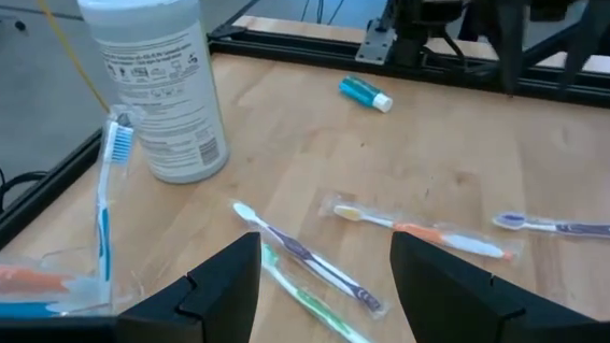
Question: Camera distance of the small teal tube at pixel (364, 91)? Reply in plain English.
Answer: About 53.9 centimeters.

Question: Based on this photo, what's the distance between the point at (113, 77) and the small teal tube at pixel (364, 91)? Reply in plain English.
Answer: Estimated: 34.5 centimeters.

Question: Distance from camera to the point at (380, 181) minus distance to the point at (113, 294): what is it? Reply in plain English.
Answer: 10.6 centimeters.

Question: Which one's nearer, the point at (314, 249) or the point at (590, 99)? Reply in plain English.
Answer: The point at (314, 249), by the look of it.

Question: In this photo, does the point at (72, 161) lie less than 24 centimeters from the point the shot was taken from? True or false?
Answer: False

